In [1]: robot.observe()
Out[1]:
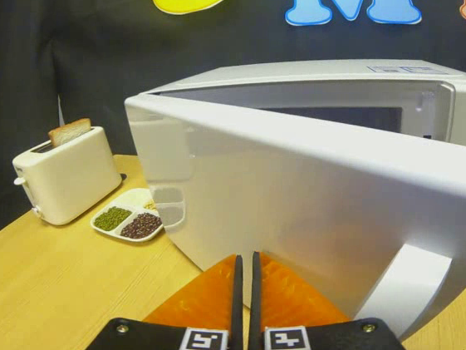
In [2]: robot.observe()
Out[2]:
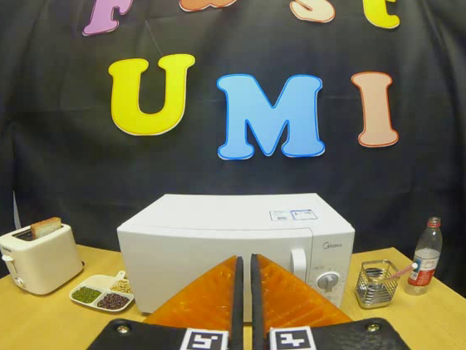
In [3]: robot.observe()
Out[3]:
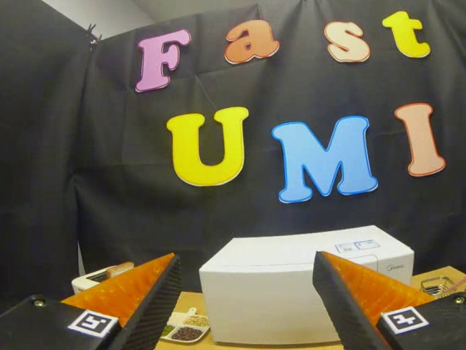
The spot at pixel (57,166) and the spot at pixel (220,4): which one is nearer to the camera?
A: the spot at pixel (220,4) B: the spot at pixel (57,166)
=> B
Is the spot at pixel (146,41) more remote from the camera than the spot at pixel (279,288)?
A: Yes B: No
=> A
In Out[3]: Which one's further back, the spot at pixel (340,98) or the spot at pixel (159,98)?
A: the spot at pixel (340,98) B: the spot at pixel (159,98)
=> B
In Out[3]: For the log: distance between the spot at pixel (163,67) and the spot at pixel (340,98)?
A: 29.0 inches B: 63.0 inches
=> A
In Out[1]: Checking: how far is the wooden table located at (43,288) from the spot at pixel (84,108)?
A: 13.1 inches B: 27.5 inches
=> B
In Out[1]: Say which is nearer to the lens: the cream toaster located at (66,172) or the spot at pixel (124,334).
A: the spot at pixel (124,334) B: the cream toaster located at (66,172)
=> A
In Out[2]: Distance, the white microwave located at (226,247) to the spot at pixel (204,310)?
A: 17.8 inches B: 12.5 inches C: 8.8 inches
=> B
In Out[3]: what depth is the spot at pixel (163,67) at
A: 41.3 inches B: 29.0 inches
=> A
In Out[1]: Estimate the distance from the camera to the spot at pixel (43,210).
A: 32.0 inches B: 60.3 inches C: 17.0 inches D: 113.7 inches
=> C
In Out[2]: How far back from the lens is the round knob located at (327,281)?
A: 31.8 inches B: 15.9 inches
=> B
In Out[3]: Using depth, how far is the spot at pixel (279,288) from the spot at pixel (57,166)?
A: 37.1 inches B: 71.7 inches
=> A
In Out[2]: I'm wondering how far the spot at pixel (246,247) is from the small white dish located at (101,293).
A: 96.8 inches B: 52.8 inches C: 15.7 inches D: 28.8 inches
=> C
